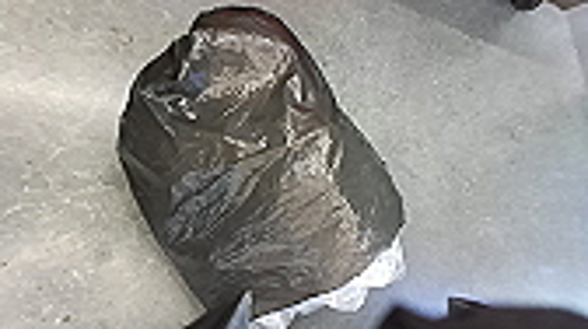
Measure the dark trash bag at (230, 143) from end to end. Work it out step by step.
Actual size ≈ 29.0 cm
Endpoints: (167, 51), (330, 288)
Apparent size = √((330 - 167)² + (288 - 51)²) = 288 px
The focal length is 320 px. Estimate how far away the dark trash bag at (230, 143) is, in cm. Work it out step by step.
Distance = focal length · actual size / apparent size = 320 · 29.0 / 288 = 32.2 cm
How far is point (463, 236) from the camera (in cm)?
77.0
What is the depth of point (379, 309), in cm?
60.8
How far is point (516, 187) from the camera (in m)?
0.915
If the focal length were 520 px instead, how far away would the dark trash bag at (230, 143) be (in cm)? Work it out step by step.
Distance = focal length · actual size / apparent size = 520 · 29.0 / 288 = 52.4 cm
